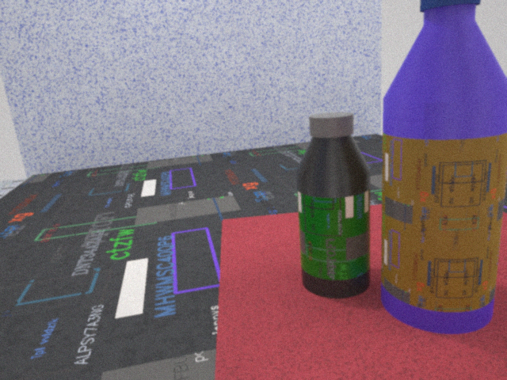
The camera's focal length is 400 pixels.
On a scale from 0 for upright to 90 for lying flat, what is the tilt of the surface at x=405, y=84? Roughly 29 deg.
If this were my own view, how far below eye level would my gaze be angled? Roughly 16 deg.
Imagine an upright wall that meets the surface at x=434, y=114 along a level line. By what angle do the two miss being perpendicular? Roughly 90 deg.
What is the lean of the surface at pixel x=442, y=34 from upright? Roughly 29 deg.
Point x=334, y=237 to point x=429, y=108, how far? Roughly 11 cm.
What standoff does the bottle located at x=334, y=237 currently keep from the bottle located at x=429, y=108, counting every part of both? Roughly 1 cm.
